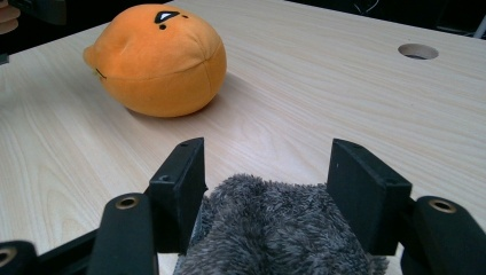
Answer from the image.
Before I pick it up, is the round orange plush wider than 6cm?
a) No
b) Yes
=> b)
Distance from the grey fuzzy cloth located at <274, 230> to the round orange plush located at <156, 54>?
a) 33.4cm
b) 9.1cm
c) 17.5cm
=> c)
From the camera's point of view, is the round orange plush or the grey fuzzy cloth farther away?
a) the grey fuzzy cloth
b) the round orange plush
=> b)
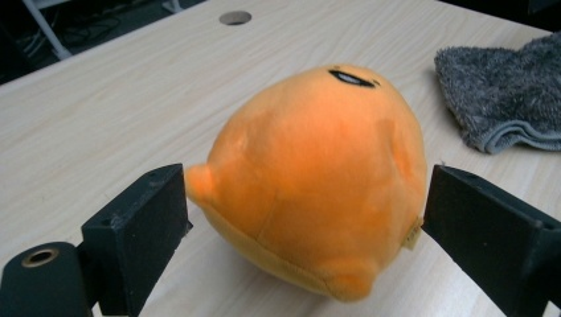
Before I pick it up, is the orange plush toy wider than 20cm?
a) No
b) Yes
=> a)
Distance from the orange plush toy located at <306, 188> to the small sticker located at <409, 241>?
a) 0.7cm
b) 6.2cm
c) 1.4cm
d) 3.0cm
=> b)
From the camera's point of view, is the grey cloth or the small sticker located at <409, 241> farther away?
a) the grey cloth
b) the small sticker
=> a)
